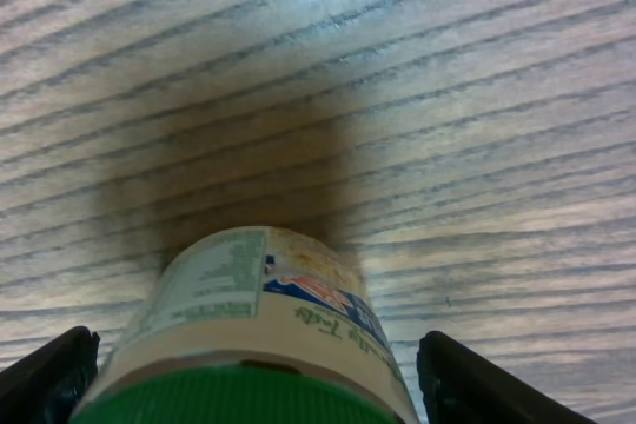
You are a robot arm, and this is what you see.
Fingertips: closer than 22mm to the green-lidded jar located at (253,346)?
no
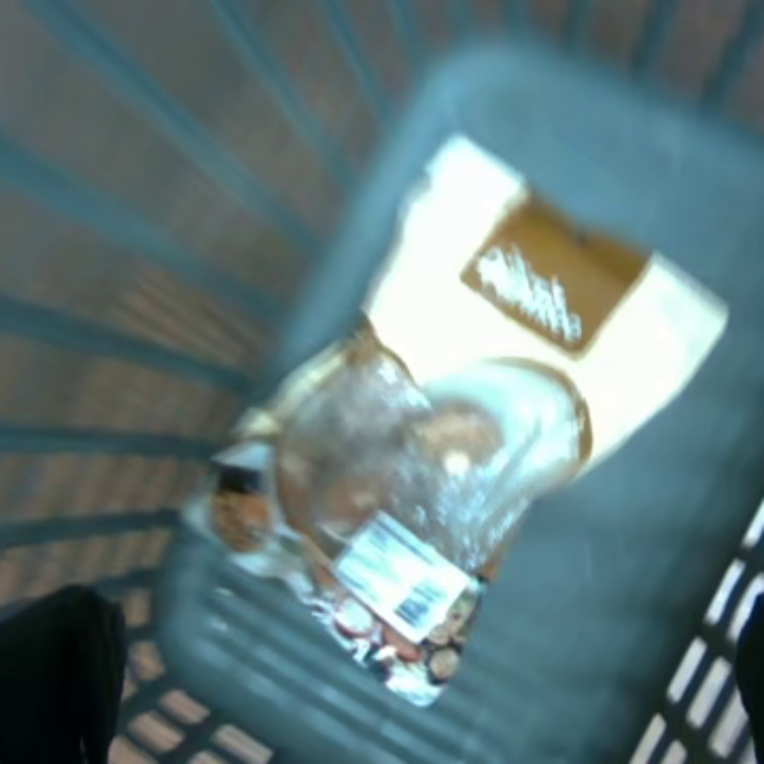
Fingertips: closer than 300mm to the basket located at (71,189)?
yes
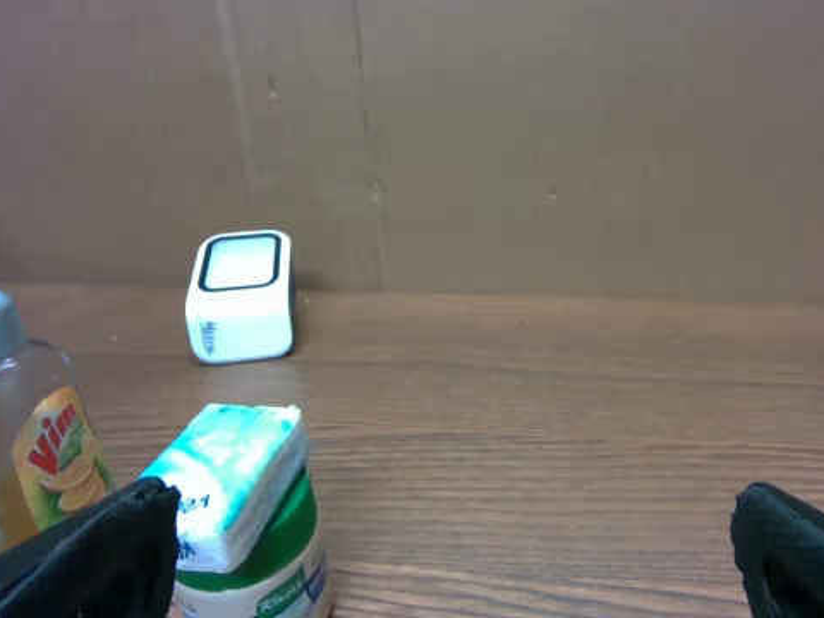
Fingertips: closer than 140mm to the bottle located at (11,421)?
no
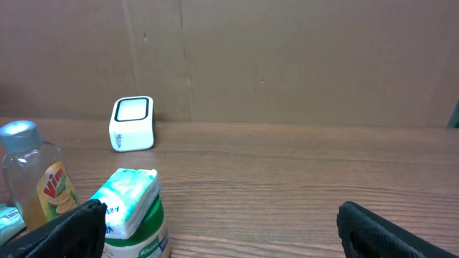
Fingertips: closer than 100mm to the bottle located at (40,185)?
no
